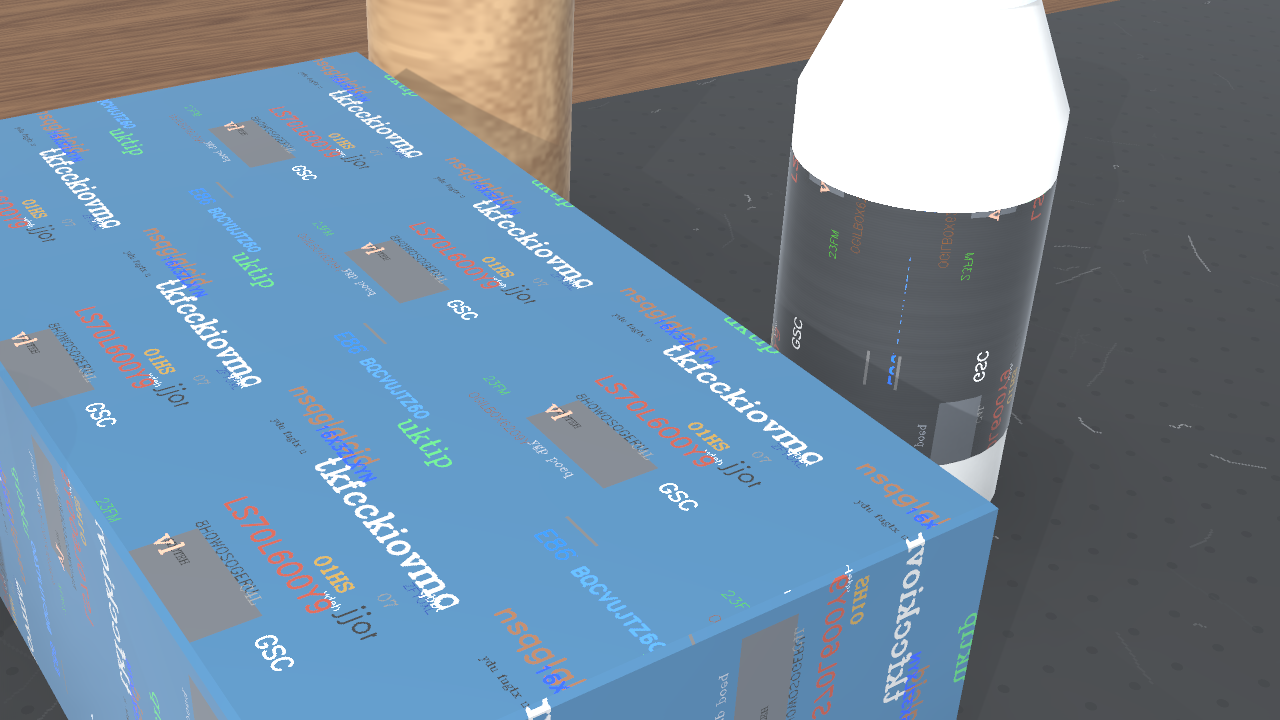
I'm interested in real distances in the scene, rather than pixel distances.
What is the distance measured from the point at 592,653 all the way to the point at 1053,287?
0.23m

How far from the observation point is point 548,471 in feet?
0.64

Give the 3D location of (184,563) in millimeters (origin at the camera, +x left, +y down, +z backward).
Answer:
(50, 22, -177)

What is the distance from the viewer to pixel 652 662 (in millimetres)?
168

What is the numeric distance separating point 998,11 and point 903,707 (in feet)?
0.35

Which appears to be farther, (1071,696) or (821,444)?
(1071,696)

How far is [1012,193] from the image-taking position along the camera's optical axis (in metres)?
0.25

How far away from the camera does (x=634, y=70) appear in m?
2.76

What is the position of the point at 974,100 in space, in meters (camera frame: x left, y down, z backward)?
(-0.050, -0.039, -0.246)

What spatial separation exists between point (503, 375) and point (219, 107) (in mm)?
100

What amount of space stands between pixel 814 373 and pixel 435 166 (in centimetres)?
7.2

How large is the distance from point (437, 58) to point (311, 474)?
0.15 metres

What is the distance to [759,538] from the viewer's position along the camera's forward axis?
0.609ft

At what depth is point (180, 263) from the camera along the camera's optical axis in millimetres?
234

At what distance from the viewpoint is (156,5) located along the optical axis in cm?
292.1

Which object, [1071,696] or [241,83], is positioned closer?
[1071,696]

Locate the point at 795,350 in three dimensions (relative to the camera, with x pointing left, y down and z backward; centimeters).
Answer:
(-2.7, -0.2, -27.8)

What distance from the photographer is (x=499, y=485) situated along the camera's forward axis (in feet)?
0.63

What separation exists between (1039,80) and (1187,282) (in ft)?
0.45

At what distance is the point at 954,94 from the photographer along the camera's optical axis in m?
0.24

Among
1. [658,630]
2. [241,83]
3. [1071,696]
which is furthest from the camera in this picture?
[241,83]

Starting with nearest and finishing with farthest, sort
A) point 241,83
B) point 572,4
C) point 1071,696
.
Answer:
point 1071,696 → point 241,83 → point 572,4

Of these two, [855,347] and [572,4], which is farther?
[572,4]
